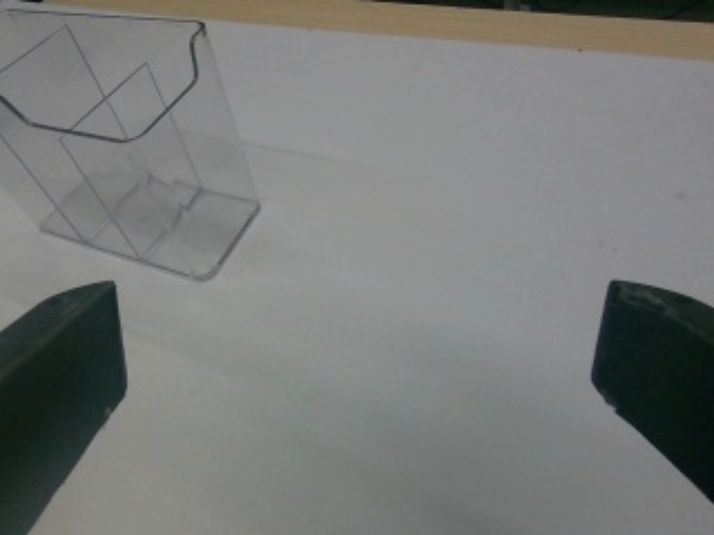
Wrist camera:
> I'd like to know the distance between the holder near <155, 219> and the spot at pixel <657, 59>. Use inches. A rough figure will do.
approx. 12 inches
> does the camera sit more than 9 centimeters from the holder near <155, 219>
yes
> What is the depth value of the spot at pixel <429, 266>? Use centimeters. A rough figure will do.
approx. 23 centimeters
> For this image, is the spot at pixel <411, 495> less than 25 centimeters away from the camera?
yes
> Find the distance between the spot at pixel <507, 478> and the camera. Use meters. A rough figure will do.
approx. 0.17 meters
